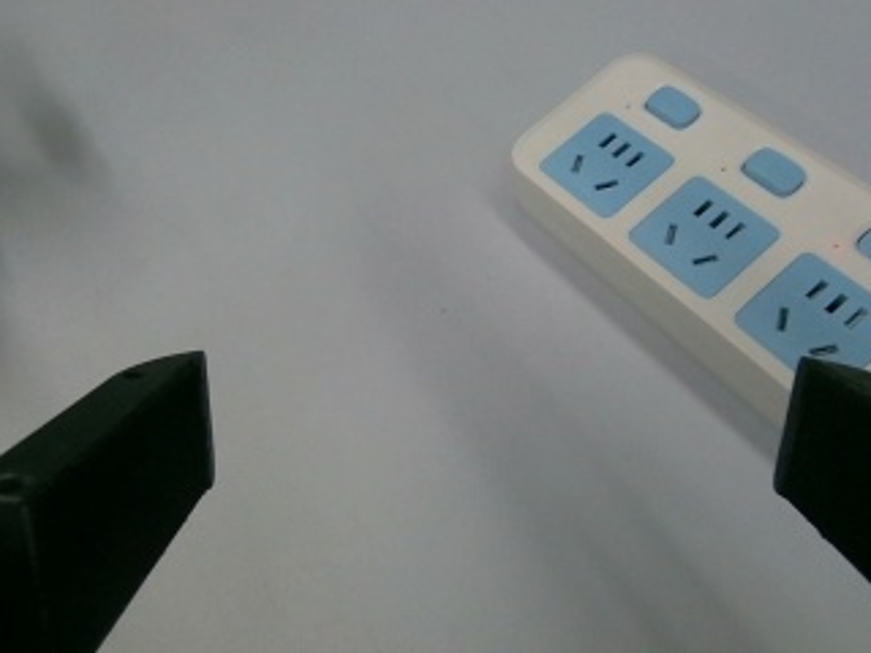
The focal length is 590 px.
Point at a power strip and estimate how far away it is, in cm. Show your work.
Location: (779, 265)
Edge pixels: (713, 370), (834, 169)
Span in the image = sqrt((834 - 713)^2 + (370 - 169)^2) = 235 px
Actual span ≈ 7.4 cm
Depth = focal length * actual span / span in the image = 590 * 7.4 / 235 = 18.6 cm
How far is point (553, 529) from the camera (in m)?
0.189
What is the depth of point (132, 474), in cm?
7.2
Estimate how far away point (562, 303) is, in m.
0.219
